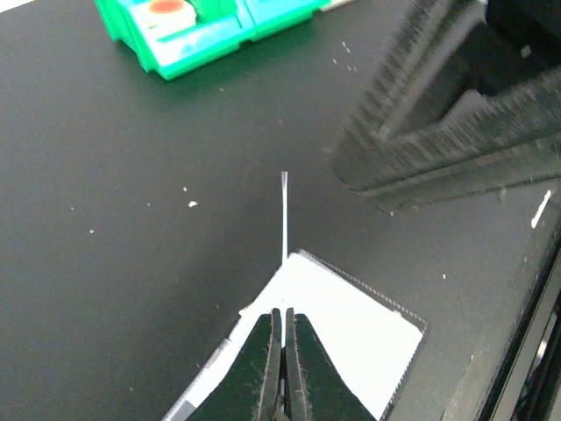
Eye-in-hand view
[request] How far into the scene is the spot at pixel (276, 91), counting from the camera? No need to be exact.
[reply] Around 36 cm.
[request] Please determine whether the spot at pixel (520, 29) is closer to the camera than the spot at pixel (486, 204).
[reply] yes
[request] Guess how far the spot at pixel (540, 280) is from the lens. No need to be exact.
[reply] 24 cm from the camera.
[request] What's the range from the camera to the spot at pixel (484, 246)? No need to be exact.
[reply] 25 cm, roughly.
